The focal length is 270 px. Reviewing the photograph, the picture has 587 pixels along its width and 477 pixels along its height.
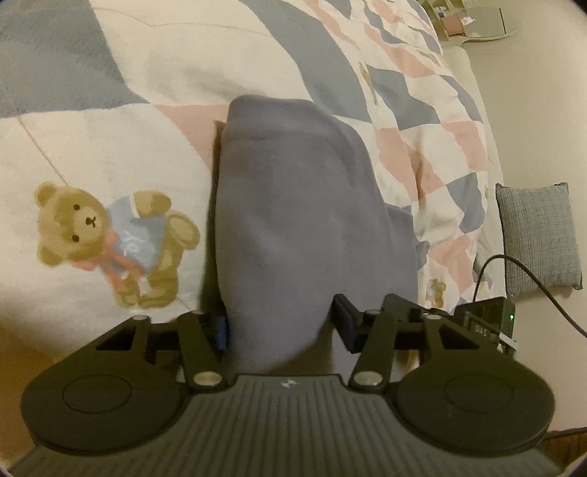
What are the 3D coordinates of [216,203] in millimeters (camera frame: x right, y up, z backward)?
(-35, 15, -129)

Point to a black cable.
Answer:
[526,270]

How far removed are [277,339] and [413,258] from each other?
0.188 m

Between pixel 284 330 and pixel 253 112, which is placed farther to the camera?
pixel 253 112

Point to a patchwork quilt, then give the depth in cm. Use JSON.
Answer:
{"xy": [110, 147], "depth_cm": 9.1}

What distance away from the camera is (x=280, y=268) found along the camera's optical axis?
11.0 cm

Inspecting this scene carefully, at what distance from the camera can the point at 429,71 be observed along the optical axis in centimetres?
45.8

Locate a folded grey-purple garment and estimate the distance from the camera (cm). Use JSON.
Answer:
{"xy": [294, 206], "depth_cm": 12.1}

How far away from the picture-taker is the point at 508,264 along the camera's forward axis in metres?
0.720

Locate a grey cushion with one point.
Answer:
(538, 235)

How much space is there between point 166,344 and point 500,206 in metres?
1.069

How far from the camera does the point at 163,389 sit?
53 millimetres

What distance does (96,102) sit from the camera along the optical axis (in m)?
0.085

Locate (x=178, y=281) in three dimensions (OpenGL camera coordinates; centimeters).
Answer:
(-4.8, -2.0, -11.0)

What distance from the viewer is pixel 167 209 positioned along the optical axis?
10.9 centimetres

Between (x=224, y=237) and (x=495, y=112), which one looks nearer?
(x=224, y=237)

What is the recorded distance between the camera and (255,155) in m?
0.121

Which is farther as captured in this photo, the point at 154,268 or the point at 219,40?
the point at 219,40

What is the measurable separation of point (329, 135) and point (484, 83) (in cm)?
146.3

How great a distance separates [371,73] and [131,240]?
0.422 meters

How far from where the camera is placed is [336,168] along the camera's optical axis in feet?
0.472
